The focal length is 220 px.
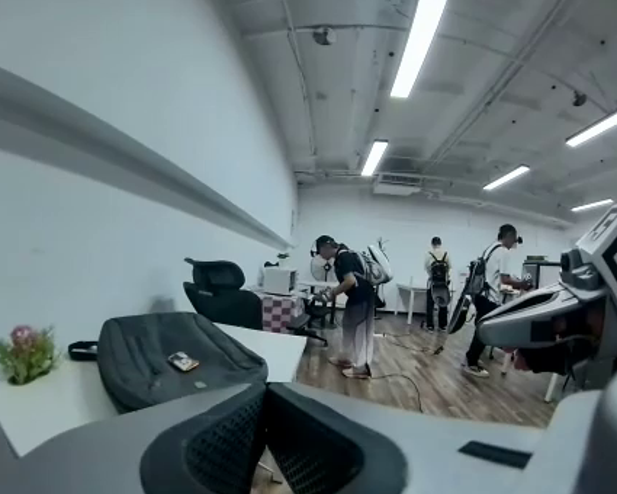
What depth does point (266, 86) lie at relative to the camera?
237.5 cm

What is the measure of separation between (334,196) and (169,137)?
4751 millimetres

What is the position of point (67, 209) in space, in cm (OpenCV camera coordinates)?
(-79.9, -16.1, 47.8)

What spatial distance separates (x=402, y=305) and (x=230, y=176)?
4753mm

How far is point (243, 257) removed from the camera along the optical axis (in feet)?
7.533

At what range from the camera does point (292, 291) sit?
7.383ft

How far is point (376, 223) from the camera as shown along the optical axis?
5.258 m

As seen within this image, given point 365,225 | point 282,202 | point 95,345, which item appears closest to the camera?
point 95,345

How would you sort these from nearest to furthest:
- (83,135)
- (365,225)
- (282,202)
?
(83,135) < (282,202) < (365,225)

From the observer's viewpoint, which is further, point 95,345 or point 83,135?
point 83,135

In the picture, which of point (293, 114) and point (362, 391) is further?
point (293, 114)

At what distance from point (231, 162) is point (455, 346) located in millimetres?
3800

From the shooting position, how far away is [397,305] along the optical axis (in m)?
4.948

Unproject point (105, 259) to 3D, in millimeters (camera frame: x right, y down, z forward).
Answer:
(-795, 26, 643)

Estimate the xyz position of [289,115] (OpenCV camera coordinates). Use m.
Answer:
(-0.213, -1.899, 2.981)

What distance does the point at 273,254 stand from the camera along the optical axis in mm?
3741

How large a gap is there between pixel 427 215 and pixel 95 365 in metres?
6.083

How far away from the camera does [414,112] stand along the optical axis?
3.108 meters

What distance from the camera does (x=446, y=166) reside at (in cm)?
448.5

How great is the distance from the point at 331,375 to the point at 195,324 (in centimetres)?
182.6

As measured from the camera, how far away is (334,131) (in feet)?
11.949

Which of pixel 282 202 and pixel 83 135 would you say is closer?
pixel 83 135

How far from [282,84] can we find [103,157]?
242.1 cm
